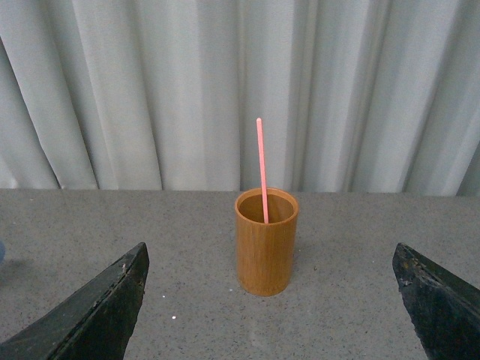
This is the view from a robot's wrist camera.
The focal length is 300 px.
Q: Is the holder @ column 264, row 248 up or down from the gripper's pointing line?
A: Down.
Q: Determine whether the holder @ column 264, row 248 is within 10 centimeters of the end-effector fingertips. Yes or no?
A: No.
